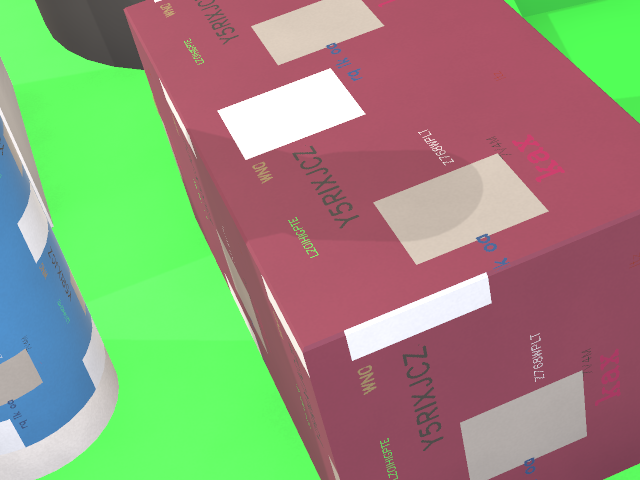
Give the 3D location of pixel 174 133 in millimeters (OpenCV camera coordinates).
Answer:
(-48, -35, 387)

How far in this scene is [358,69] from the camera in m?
0.340

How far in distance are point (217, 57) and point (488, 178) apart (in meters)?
0.107

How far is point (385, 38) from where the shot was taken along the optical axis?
1.147ft

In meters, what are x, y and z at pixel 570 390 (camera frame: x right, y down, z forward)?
(0.064, 0.039, 0.304)

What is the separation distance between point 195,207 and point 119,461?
101mm

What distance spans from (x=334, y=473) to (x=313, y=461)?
52 mm

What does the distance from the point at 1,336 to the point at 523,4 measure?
0.278 meters

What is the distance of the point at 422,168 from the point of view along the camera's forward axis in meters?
0.301

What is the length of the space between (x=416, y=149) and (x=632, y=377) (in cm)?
8.2

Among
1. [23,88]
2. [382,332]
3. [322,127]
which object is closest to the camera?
[382,332]

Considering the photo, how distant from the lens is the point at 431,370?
0.280 metres

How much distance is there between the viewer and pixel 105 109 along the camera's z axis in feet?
1.729

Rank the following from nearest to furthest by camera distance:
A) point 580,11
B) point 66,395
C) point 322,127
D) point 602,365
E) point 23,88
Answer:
1. point 602,365
2. point 322,127
3. point 66,395
4. point 580,11
5. point 23,88

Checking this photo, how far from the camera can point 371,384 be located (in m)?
0.276

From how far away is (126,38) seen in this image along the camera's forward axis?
536 mm

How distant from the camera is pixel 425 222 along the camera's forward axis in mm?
285

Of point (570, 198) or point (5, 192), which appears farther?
point (5, 192)

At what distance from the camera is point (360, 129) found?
12.53 inches

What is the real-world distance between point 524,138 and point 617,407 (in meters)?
0.076

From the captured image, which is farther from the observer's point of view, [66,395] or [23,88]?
[23,88]

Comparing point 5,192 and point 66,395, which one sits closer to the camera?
point 5,192

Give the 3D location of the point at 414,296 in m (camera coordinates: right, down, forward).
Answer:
(0.021, 0.013, 0.267)
